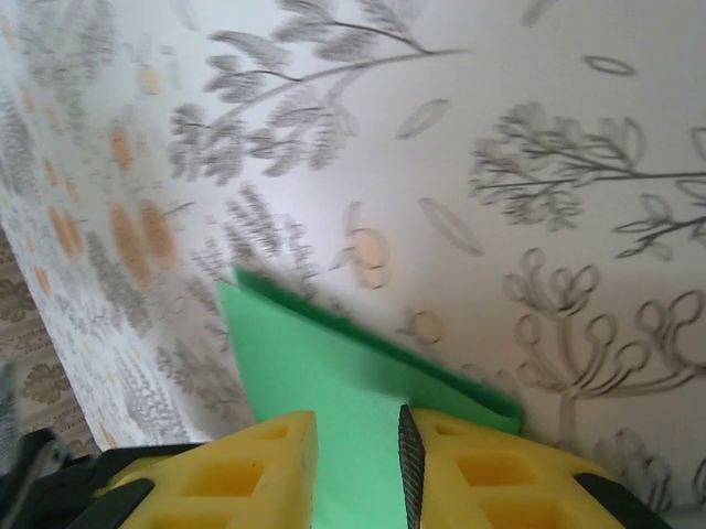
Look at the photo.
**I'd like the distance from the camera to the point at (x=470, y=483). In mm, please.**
Close to 71 millimeters.

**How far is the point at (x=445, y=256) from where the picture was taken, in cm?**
Depth: 7.8 centimeters.

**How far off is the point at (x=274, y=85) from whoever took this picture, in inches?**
The depth is 3.8 inches.

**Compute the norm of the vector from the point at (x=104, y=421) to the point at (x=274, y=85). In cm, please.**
About 53.8 centimeters apart.

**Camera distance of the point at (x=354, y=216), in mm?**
Somewhere near 91 millimeters.

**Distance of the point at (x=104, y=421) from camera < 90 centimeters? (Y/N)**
Y.

